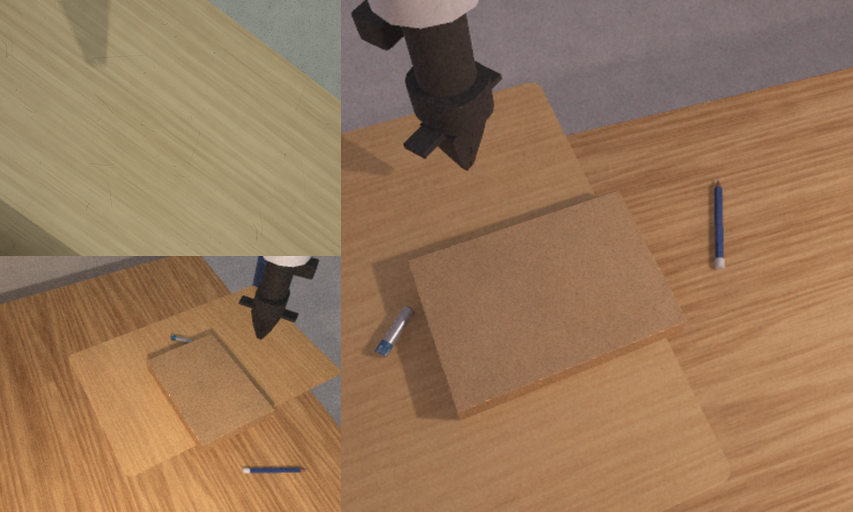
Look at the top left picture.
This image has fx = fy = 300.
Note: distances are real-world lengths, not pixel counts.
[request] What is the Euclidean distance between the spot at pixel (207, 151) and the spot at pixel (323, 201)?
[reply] roughly 7.0 cm
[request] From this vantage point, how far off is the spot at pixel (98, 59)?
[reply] roughly 16.2 cm
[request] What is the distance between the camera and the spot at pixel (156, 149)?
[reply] roughly 16.4 cm
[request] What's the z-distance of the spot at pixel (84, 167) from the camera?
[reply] roughly 16.4 cm
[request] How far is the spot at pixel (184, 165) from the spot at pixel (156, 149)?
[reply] roughly 1.8 cm
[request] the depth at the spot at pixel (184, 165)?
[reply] roughly 16.5 cm
